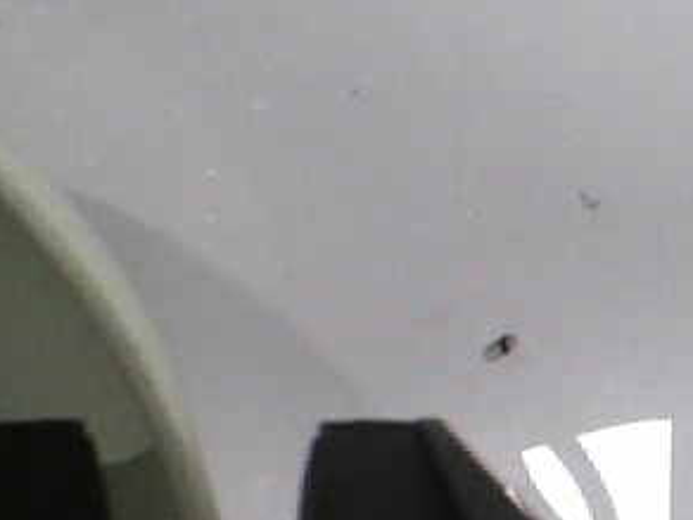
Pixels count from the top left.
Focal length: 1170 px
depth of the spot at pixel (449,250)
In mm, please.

approximately 159 mm

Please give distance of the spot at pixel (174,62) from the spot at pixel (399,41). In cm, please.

approximately 3 cm

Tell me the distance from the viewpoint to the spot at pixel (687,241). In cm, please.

approximately 16 cm

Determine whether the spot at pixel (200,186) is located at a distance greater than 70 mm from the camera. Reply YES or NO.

YES

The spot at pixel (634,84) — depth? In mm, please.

approximately 157 mm

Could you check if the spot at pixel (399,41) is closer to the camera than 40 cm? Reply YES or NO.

YES

